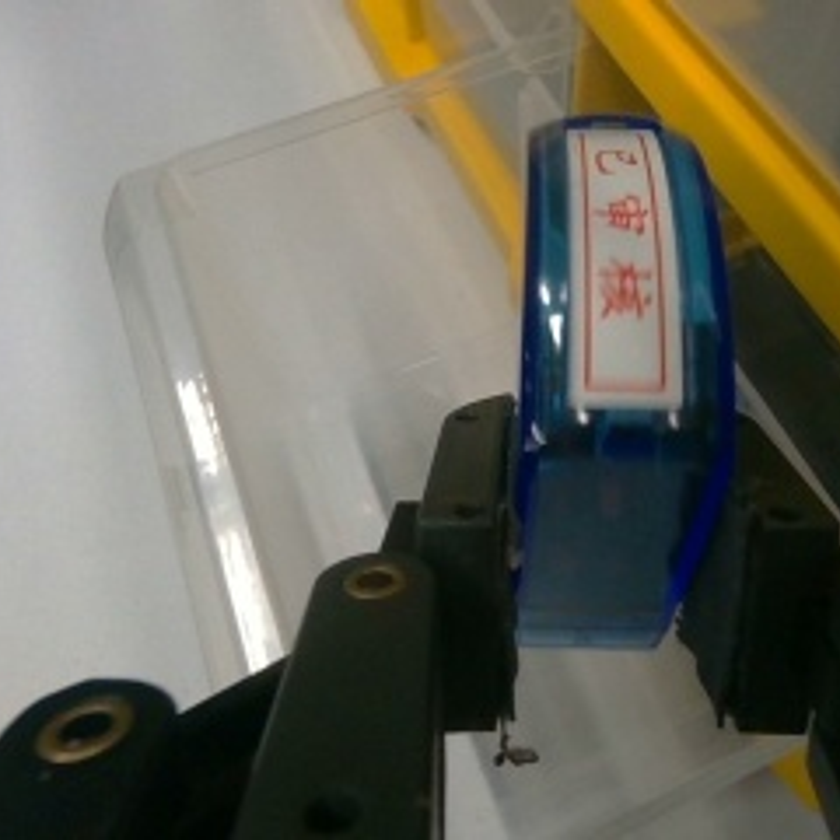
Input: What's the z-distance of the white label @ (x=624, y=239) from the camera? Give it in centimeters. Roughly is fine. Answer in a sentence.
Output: Looking through the camera, the white label @ (x=624, y=239) is about 8 centimeters away.
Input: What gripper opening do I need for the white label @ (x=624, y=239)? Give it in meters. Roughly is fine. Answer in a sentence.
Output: In reality, the white label @ (x=624, y=239) is 0.01 meters wide.
